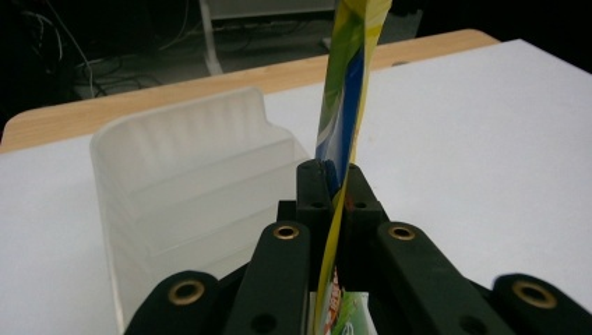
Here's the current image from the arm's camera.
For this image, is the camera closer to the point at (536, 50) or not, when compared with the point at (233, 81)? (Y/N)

N

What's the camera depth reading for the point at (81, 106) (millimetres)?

385

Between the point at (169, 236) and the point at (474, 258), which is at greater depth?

point at (474, 258)

